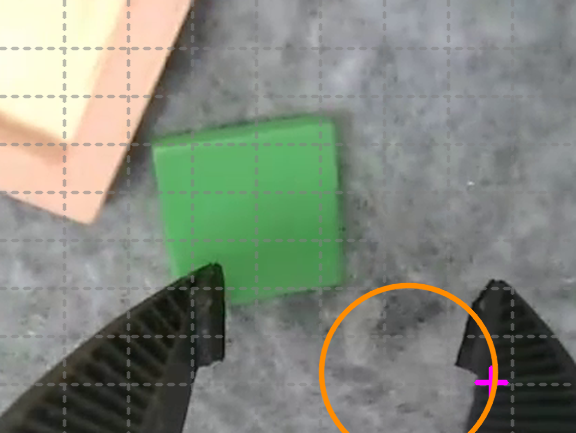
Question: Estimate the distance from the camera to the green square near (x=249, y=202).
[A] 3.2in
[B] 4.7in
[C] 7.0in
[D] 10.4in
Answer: B

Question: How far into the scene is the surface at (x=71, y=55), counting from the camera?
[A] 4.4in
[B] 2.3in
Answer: A

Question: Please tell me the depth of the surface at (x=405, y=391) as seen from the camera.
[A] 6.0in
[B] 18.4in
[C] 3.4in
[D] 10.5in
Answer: A

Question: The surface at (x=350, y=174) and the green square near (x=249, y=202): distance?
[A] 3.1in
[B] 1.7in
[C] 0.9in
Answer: C

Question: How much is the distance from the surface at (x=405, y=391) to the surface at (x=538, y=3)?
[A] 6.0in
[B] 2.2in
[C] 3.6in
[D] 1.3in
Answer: C

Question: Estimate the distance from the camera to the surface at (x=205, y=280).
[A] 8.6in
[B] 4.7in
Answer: B

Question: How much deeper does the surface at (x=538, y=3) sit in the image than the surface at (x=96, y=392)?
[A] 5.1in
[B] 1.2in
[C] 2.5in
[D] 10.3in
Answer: B

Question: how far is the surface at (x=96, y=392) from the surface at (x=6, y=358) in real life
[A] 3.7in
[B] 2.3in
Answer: B

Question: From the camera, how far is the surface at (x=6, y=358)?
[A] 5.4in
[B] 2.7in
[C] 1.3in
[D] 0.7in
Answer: A

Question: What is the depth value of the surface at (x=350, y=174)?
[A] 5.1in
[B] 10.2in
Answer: A

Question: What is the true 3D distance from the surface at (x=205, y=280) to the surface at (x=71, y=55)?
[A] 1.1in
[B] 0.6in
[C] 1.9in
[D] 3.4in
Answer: C

